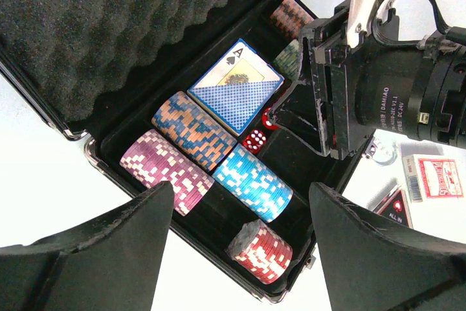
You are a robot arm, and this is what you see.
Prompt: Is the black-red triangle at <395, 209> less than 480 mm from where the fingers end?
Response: yes

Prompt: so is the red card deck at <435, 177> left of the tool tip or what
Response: no

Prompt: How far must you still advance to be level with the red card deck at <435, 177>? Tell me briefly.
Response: The axial distance from the jaws to the red card deck at <435, 177> is 135 mm.

